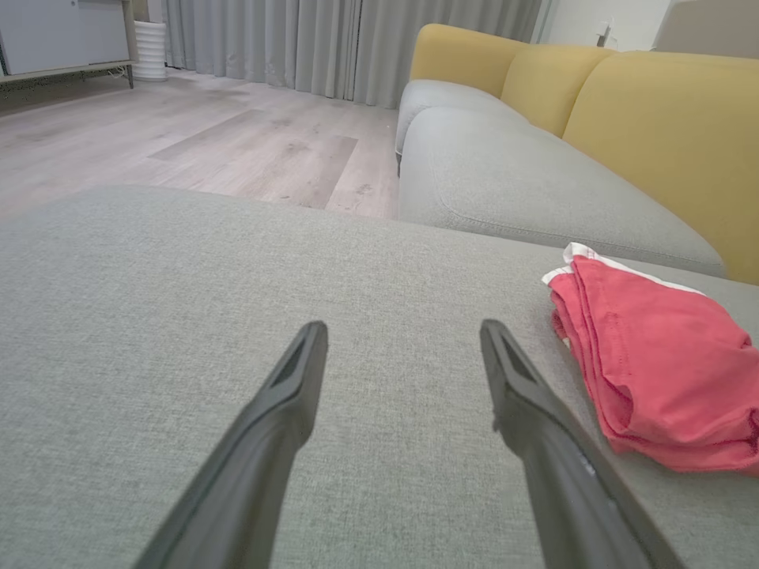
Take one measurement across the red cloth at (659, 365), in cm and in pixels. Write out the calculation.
Actual span ~ 15.8 cm
Endpoints: (572, 257), (746, 473)
Apparent span = sqrt((746 - 572)**2 + (473 - 257)**2) = 277 px
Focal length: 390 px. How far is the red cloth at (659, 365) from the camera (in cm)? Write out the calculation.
Distance from the camera = focal length * actual span / apparent span = 390 * 15.8 / 277 = 22.2 cm
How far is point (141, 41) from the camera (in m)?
2.47
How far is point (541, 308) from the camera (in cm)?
31.3
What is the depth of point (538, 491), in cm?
7.6
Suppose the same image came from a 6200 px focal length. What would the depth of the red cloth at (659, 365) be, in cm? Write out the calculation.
Distance from the camera = focal length * actual span / apparent span = 6200 * 15.8 / 277 = 353.6 cm
